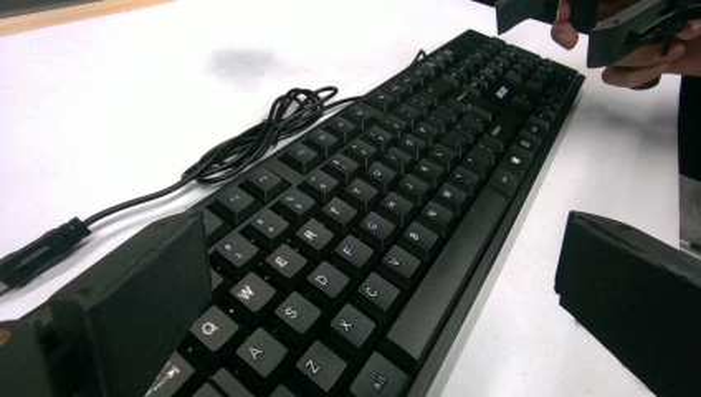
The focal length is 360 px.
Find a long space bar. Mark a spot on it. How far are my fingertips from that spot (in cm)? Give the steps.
Where the fingertips would meet: at (381, 222), depth ≈ 11.4 cm
Long space bar: at (417, 326), depth ≈ 14.3 cm
Ahead = object depth − fingertip depth = 14.3 − 11.4 = 2.9 cm
Right of the fingertips ≈ 1.7 cm
Down from the fingertips ≈ 4.4 cm
Total distance = √(ahead² + right² + down²) = √(2.9² + 1.7² + 4.4²) = 5.5 cm
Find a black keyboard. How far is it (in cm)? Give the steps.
Pixel: (359, 227)
Edge pixels: (245, 174), (478, 291)
Size in pixels = √((478 − 245)² + (291 − 174)²) = 261 px
Actual size ≈ 12.6 cm
Depth = focal length × actual size ÷ size in pixels = 360 × 12.6 ÷ 261 = 17.4 cm
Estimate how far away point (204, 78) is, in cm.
28.6
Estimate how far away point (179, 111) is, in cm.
25.1
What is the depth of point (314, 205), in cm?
17.7
